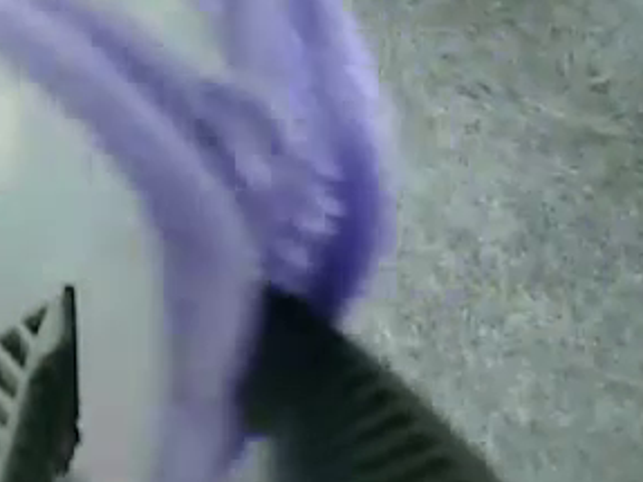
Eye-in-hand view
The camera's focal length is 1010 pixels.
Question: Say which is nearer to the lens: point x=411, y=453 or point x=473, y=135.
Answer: Pretty sure it's point x=411, y=453.

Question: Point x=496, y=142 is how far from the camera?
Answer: Somewhere near 377 mm.

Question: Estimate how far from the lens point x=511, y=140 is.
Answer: Roughly 380 mm.

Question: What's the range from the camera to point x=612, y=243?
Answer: Depth: 381 mm.

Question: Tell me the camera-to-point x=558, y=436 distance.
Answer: Around 344 mm.

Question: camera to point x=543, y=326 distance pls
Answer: It's 357 mm away.

